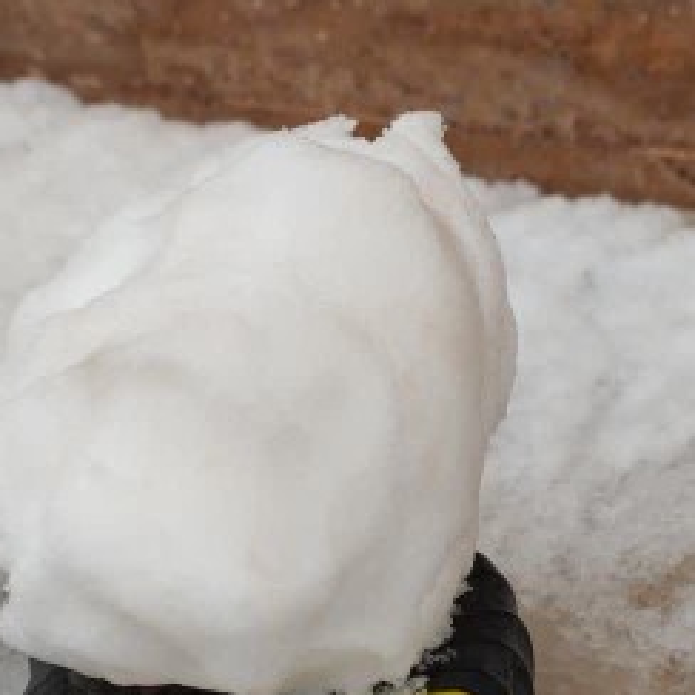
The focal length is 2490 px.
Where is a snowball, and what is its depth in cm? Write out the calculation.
Location: (252, 422)
Endpoints: (81, 667), (440, 121)
Span in pixels = sqrt((440 - 81)^2 + (667 - 121)^2) = 653 px
Real span: about 8.5 cm
Depth = focal length * real span / span in pixels = 2490 * 8.5 / 653 = 32.4 cm
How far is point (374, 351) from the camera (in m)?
0.33
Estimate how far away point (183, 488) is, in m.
0.31
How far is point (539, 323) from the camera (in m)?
0.50
